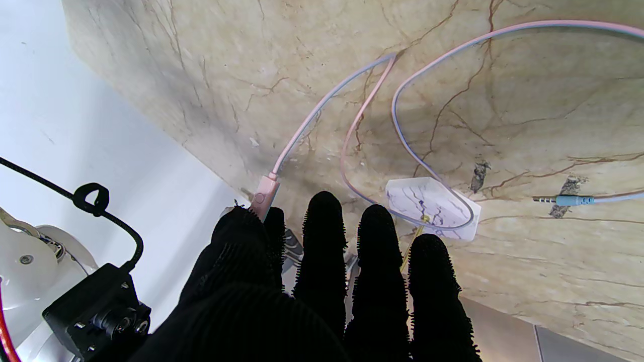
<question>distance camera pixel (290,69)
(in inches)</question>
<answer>9.3</answer>
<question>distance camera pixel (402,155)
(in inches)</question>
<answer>9.7</answer>
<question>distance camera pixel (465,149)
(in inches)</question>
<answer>7.8</answer>
